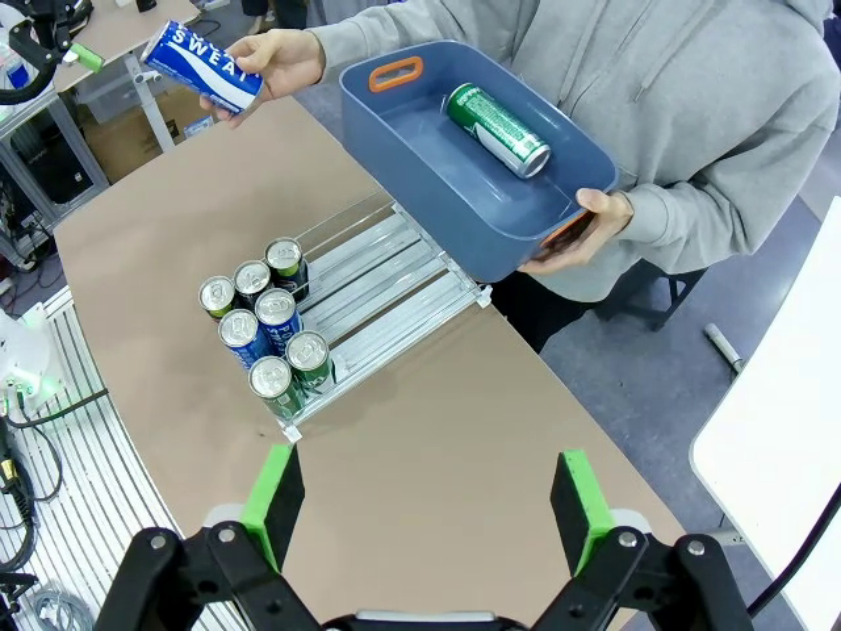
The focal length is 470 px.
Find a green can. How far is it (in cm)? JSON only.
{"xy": [272, 384], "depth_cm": 53.7}
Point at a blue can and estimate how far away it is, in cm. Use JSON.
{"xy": [176, 53], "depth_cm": 35.7}
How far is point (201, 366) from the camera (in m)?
0.681
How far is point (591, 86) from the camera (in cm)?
50.8
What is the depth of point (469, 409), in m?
0.687
